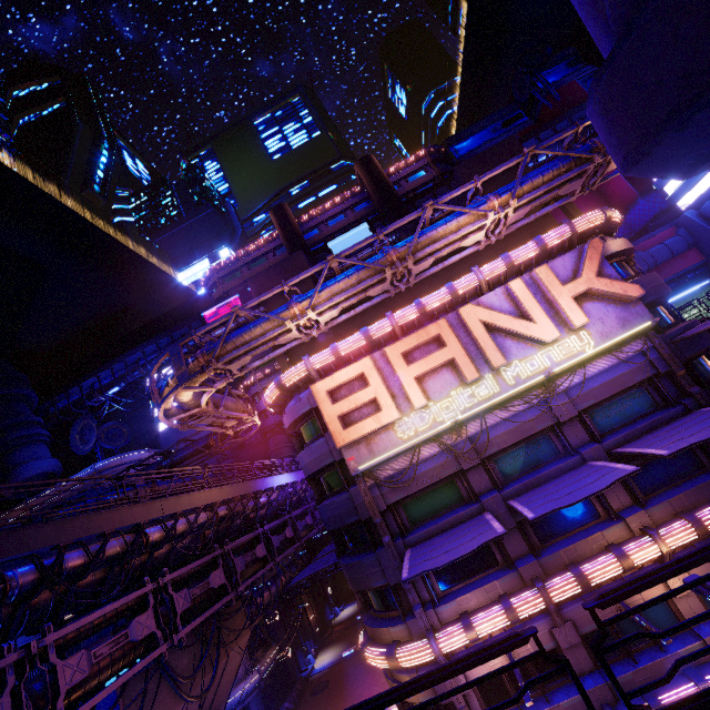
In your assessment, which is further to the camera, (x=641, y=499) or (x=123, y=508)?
(x=641, y=499)

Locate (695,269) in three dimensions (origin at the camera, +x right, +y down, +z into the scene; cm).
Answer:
(3846, -973, 4016)

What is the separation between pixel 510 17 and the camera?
60125 mm

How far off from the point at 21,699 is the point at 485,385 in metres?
18.2

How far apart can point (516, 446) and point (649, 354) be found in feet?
24.3

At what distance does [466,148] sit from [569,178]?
51.6 m

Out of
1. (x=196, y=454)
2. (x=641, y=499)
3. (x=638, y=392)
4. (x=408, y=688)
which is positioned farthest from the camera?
(x=196, y=454)

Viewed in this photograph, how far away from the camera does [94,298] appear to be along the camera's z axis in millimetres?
68625

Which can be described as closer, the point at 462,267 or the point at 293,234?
the point at 462,267

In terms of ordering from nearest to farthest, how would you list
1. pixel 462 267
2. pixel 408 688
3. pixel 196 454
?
pixel 408 688
pixel 462 267
pixel 196 454

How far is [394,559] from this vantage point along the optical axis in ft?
53.6

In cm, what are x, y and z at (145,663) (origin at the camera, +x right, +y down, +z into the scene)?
(-743, 1097, 1261)

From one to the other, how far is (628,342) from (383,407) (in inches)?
462

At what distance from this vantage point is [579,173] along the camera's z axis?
16594mm

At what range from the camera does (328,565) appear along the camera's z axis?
69.9ft

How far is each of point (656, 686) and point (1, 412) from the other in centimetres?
6374

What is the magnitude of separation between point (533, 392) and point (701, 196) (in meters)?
43.8

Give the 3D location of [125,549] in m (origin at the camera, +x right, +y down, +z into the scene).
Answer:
(-8.47, 7.20, 13.13)

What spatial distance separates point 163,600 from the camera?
15578mm

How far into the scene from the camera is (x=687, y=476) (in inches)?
619

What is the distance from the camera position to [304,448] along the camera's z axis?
818 inches

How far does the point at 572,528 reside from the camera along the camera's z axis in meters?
16.1

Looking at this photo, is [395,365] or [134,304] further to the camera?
[134,304]
